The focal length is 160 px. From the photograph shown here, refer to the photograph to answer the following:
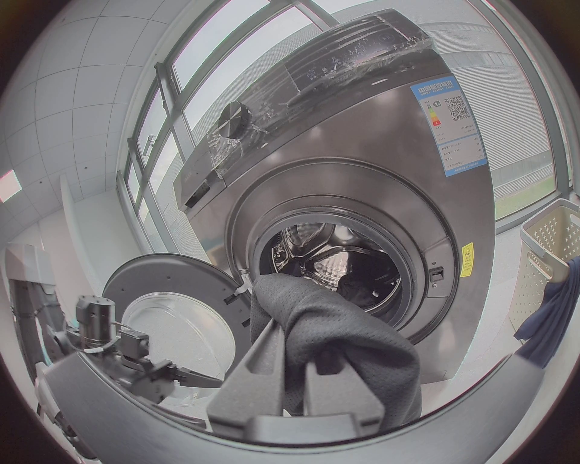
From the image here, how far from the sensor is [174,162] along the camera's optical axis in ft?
4.831

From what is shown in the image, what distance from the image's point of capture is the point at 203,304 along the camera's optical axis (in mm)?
310

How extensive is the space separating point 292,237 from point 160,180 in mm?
2280

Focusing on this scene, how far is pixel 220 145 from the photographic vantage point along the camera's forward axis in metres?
0.235

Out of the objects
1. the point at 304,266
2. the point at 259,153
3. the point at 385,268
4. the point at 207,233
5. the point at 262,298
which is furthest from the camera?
the point at 304,266

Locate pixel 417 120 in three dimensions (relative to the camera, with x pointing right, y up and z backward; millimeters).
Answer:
(139, 122, -118)

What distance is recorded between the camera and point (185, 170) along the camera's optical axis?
31.4cm

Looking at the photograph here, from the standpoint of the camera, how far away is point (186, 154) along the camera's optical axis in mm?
1199

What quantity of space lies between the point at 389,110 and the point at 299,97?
0.106 meters

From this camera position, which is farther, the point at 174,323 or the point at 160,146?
the point at 160,146

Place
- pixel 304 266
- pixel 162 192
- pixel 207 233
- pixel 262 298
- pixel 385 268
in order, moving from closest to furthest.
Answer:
1. pixel 262 298
2. pixel 207 233
3. pixel 385 268
4. pixel 304 266
5. pixel 162 192

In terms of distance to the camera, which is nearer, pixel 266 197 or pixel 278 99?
pixel 278 99

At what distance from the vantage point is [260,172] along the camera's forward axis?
0.231 m

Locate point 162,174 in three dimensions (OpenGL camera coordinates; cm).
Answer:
(-172.0, 77.2, -168.1)

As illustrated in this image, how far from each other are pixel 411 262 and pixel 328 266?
0.426 m

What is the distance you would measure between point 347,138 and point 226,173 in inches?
8.03

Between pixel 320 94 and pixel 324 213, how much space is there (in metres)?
0.154

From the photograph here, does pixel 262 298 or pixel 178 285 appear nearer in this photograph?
pixel 262 298

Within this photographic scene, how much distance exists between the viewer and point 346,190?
0.643 feet

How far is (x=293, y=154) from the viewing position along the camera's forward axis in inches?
7.80

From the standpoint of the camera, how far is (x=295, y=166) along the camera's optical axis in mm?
207

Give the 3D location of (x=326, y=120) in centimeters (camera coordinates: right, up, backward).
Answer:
(4.3, 13.3, -16.1)

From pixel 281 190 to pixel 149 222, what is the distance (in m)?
3.199
